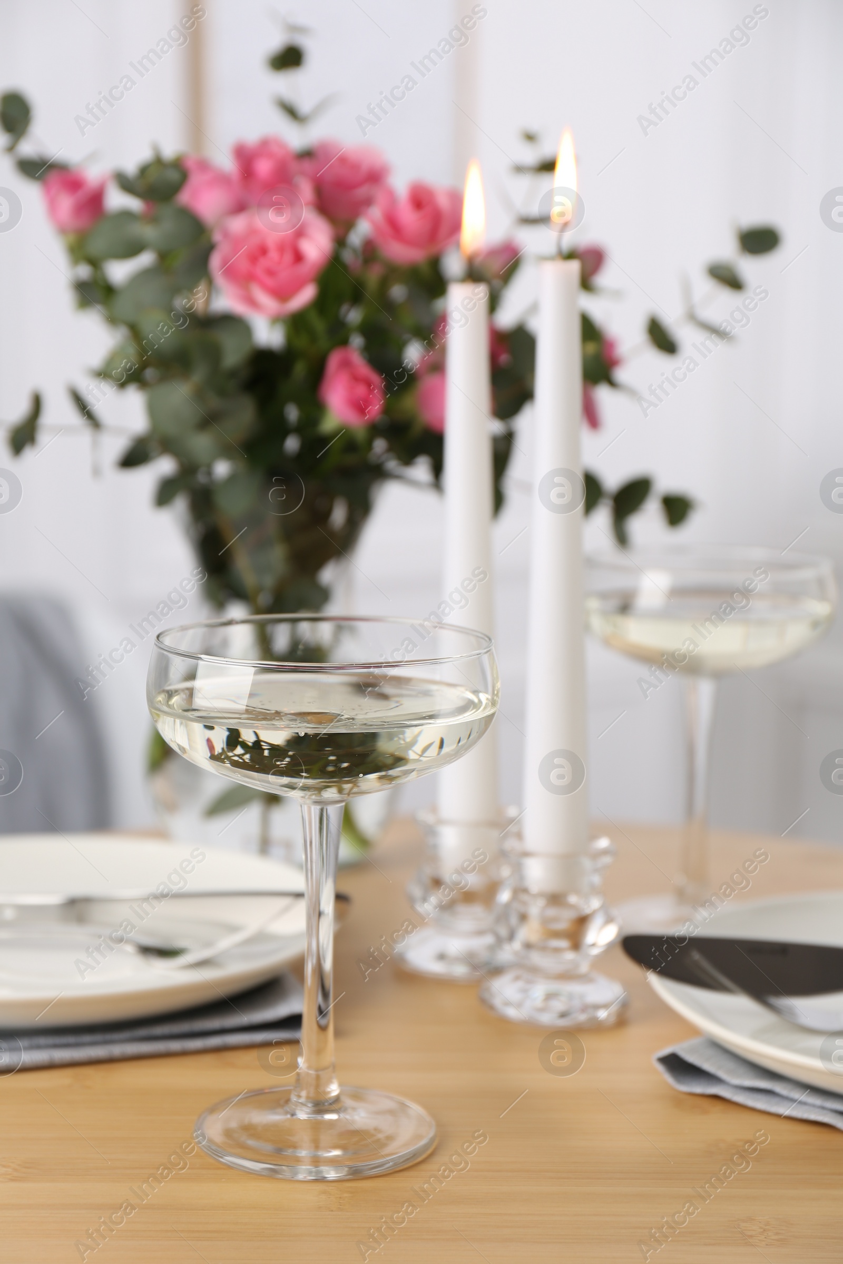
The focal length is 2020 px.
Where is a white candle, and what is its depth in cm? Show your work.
Pixel: (469, 523)
Edges: (464, 857), (474, 165)
Size in the image = √((474 - 464)² + (857 - 165)²) = 692 px
Physical size ≈ 25.8 cm
Distance = focal length × physical size / size in the image = 2020 × 25.8 / 692 = 75.3 cm
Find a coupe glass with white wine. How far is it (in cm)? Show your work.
Pixel: (321, 759)
Edges: (317, 1179), (321, 618)
Size in the image = √((321 - 317)² + (1179 - 618)²) = 561 px
Physical size ≈ 16.2 cm
Distance = focal length × physical size / size in the image = 2020 × 16.2 / 561 = 58.3 cm
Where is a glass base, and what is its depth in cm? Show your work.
Pixel: (315, 1136)
Edges: (194, 1134), (433, 1136)
Size in the image = √((433 - 194)² + (1136 - 1134)²) = 239 px
Physical size ≈ 7.2 cm
Distance = focal length × physical size / size in the image = 2020 × 7.2 / 239 = 60.9 cm
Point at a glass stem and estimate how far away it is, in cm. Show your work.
Pixel: (317, 959)
Edges: (315, 1114), (322, 806)
Size in the image = √((322 - 315)² + (1114 - 806)²) = 308 px
Physical size ≈ 9.2 cm
Distance = focal length × physical size / size in the image = 2020 × 9.2 / 308 = 60.3 cm
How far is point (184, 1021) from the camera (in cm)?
68.7
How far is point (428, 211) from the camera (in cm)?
83.9
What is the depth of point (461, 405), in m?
0.746
